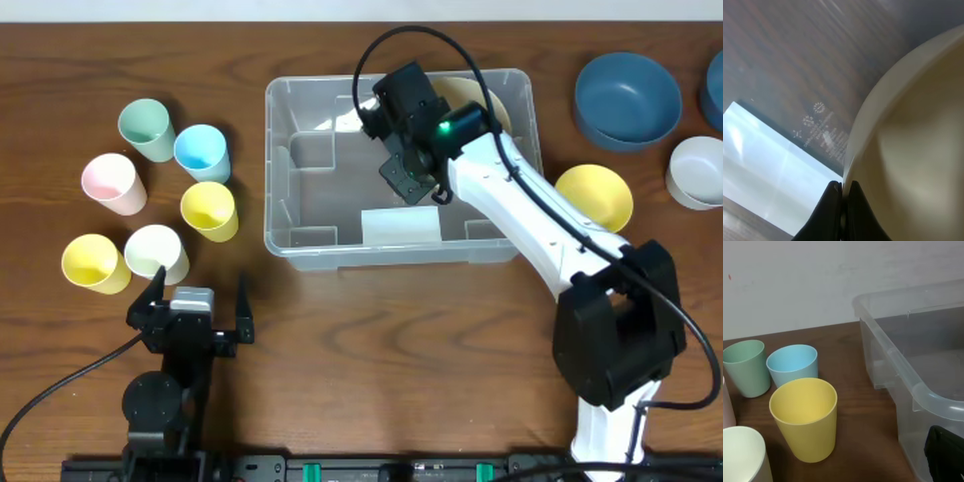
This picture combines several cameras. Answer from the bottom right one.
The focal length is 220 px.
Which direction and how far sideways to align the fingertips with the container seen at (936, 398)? right by 9 centimeters
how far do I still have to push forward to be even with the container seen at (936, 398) 6 centimeters
